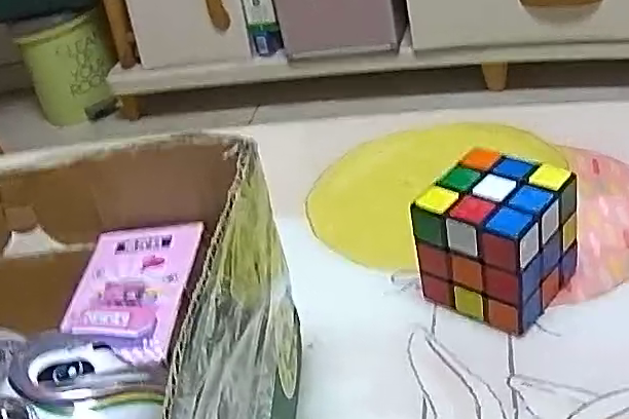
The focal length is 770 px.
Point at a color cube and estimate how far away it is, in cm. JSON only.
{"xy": [494, 228], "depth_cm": 29.2}
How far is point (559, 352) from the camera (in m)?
0.311
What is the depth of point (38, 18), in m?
1.352
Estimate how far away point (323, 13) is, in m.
1.258
